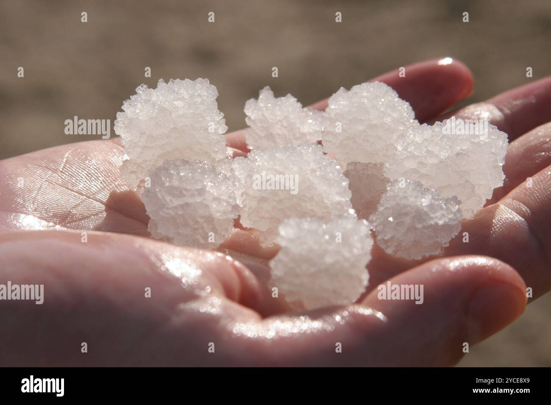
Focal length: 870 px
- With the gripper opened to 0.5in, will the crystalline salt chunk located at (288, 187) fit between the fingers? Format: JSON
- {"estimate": false}
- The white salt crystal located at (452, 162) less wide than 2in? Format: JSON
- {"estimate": true}
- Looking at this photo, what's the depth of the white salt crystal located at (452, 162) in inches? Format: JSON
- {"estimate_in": 9.6}
